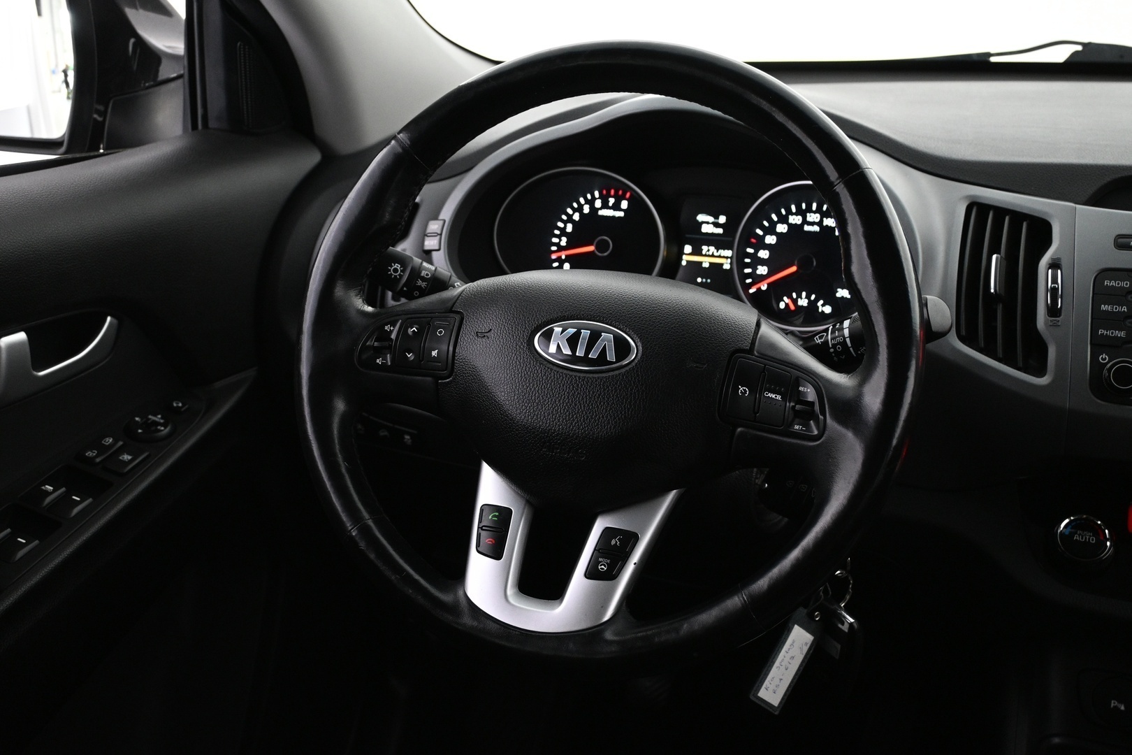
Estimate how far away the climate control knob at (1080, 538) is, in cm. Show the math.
Edges: (1056, 537), (1111, 538)
True size ~ 4.1 cm
Size in the image = sqrt((1111 - 1056)**2 + (538 - 537)**2) = 55 px
Focal length ~ 1130 px
Distance = focal length * true size / size in the image = 1130 * 4.1 / 55 = 84.2 cm
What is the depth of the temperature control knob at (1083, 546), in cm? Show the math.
Edges: (1055, 542), (1112, 542)
True size ~ 4.1 cm
Size in the image = 1112 - 1055 = 57 px
Distance = focal length * true size / size in the image = 1130 * 4.1 / 57 = 81.3 cm
